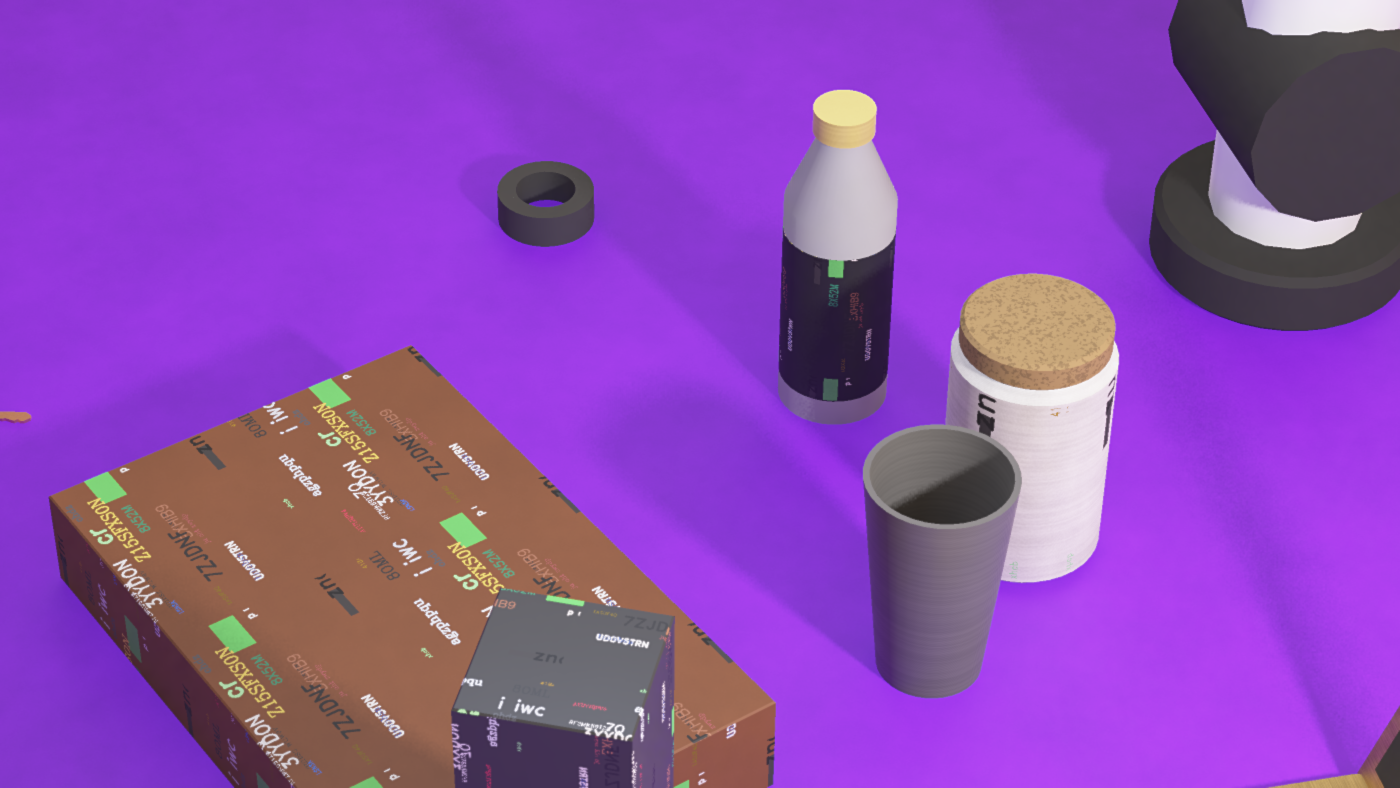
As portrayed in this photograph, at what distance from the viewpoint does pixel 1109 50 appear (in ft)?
6.42

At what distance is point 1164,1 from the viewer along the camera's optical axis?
1998 mm

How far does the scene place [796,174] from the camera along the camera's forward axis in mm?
1633

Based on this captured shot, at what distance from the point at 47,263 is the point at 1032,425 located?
563 millimetres

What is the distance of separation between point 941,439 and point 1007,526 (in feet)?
0.19

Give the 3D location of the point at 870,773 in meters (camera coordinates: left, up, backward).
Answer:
(-0.076, -0.169, -1.513)

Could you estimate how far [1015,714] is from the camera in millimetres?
1542

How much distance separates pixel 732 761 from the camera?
1.48 m

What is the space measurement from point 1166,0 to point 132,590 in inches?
30.75

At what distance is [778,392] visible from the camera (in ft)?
5.63

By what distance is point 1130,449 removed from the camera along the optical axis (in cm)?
168.6

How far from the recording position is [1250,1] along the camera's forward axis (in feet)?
5.57

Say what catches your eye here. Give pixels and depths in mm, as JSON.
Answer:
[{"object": "cup", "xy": [936, 562], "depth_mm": 1484}]

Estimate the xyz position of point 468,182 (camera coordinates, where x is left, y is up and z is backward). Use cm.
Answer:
(12.6, 11.5, -185.2)

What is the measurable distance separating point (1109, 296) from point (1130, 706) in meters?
0.30

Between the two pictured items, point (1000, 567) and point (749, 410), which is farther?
point (749, 410)

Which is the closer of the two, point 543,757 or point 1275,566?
point 543,757

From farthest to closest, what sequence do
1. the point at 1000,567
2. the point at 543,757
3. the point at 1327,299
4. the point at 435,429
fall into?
the point at 1327,299
the point at 435,429
the point at 1000,567
the point at 543,757
